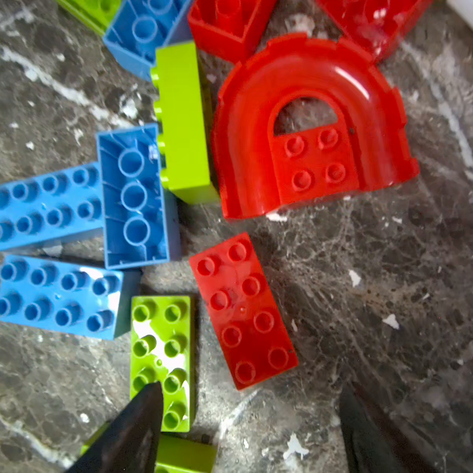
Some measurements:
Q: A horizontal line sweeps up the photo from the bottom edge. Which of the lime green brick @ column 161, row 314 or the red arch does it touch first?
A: the lime green brick
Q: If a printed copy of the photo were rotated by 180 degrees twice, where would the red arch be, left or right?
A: right
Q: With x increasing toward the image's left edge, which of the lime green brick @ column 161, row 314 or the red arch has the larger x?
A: the lime green brick
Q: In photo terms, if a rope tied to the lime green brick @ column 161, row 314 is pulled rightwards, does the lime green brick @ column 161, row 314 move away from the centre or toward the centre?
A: toward the centre
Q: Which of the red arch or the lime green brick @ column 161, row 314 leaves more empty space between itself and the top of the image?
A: the lime green brick
